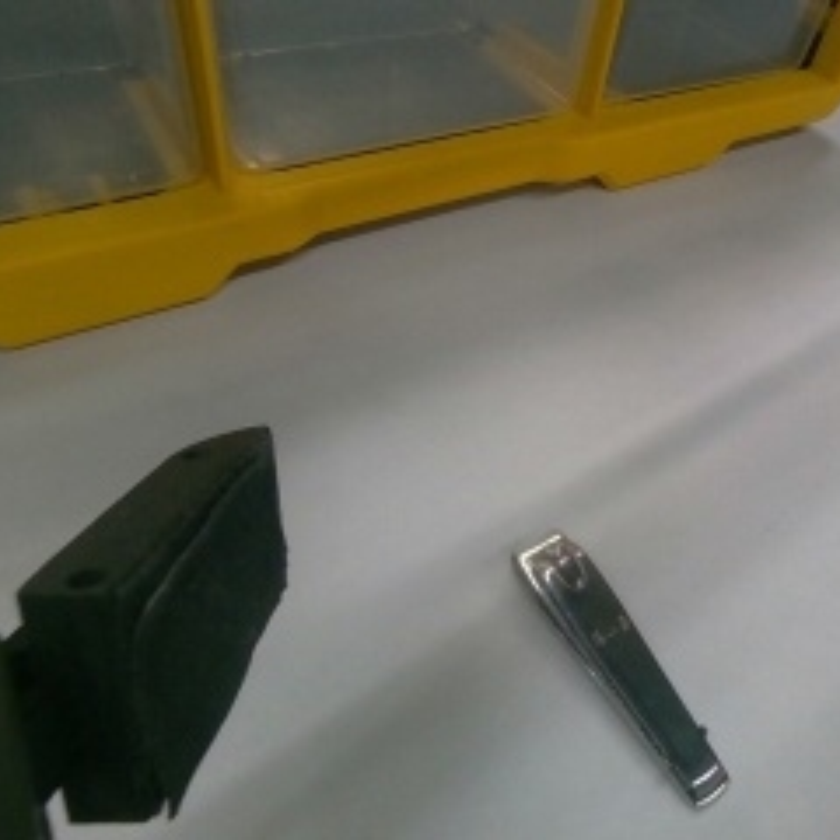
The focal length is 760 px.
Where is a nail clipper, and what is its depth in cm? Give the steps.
Pixel: (617, 670)
Opposite edges: (537, 543), (719, 797)
Span in pixels = √((719 − 537)² + (797 − 543)²) = 312 px
Physical span ≈ 5.9 cm
Depth = focal length × physical span ÷ span in pixels = 760 × 5.9 ÷ 312 = 14.4 cm
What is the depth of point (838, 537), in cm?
18.3
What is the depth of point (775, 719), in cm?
15.1
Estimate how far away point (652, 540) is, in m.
0.174
